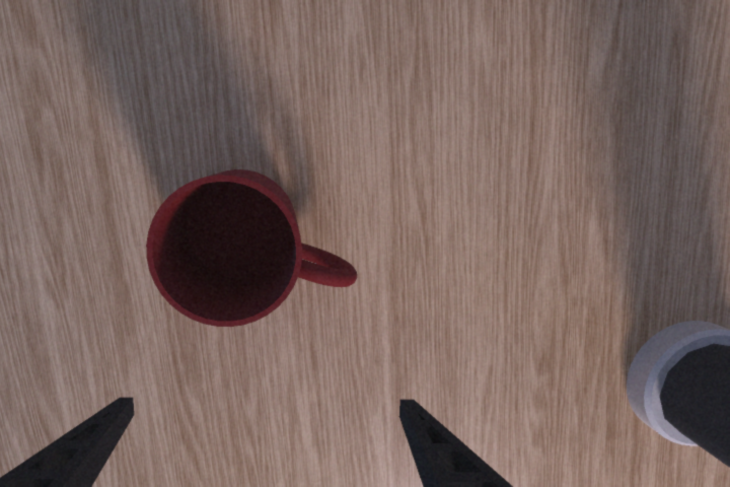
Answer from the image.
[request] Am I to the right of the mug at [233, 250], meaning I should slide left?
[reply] Yes
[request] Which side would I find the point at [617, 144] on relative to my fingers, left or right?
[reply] Right
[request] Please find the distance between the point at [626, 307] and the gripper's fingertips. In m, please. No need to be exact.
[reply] 0.31 m
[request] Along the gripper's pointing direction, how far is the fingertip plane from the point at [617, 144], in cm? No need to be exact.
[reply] 19 cm
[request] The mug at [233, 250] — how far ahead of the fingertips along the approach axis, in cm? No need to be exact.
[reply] 18 cm
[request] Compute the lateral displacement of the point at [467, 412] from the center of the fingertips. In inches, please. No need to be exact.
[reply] 5 in right
